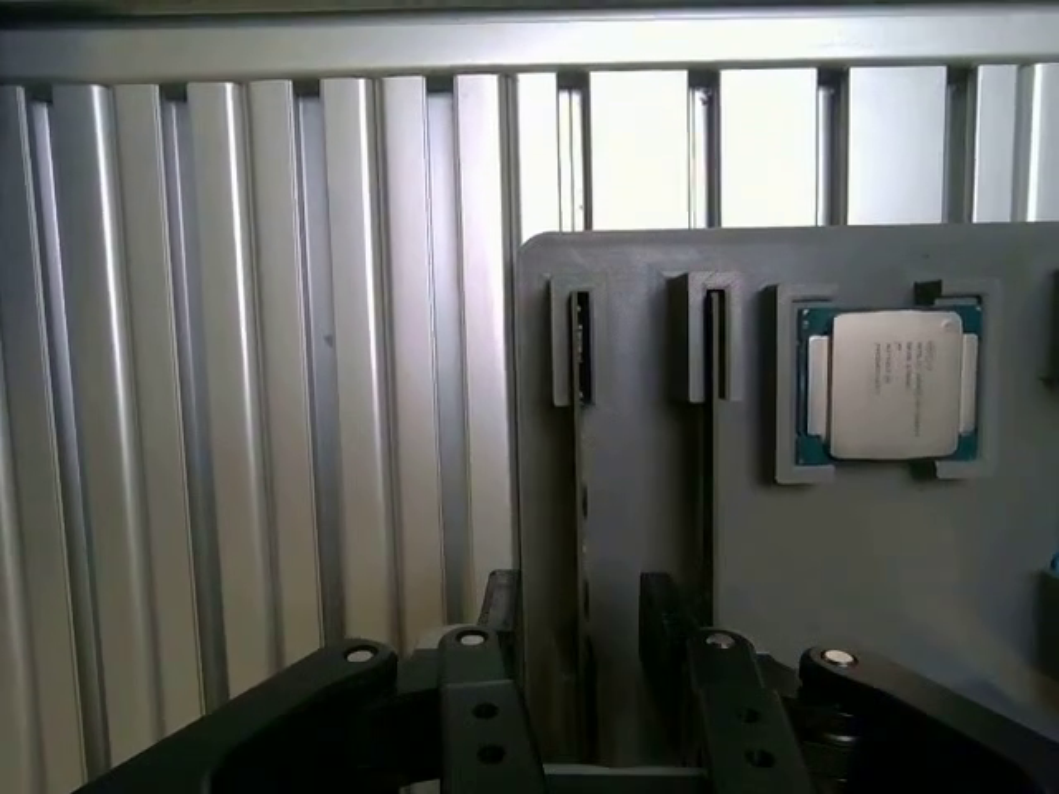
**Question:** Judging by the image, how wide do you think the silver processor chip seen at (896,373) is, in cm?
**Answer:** 3.8 centimetres.

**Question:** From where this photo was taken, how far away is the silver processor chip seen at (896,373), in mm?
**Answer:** 182 millimetres.

